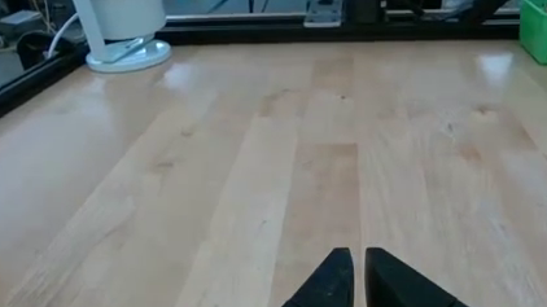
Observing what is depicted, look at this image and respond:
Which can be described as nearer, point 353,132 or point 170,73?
point 353,132

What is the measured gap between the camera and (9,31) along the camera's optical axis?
3.623 metres

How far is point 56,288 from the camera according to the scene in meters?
0.230

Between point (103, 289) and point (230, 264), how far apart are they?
67mm

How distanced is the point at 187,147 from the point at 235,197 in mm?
89

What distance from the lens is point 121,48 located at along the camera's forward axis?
53.7 cm

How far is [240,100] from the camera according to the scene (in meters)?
0.430

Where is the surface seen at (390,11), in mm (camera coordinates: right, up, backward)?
(164, 197, -587)

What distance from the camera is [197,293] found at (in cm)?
21.6

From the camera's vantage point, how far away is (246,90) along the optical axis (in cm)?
45.3

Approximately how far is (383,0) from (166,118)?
343 millimetres

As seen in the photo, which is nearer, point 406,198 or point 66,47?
point 406,198

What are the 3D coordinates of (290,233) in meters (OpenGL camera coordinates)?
(0.011, -0.048, -0.249)

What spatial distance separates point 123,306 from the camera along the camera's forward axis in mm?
214

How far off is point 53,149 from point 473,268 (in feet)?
1.105

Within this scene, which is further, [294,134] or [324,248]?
[294,134]

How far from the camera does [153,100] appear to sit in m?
0.447

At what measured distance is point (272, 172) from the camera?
0.310m

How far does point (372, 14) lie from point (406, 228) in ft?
1.343

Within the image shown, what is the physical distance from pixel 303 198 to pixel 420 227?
0.256 feet

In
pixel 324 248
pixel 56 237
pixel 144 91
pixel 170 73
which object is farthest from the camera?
pixel 170 73

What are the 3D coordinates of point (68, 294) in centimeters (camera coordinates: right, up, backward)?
(-10.7, -7.4, -22.4)

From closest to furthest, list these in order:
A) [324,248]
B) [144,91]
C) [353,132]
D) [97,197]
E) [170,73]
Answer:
1. [324,248]
2. [97,197]
3. [353,132]
4. [144,91]
5. [170,73]
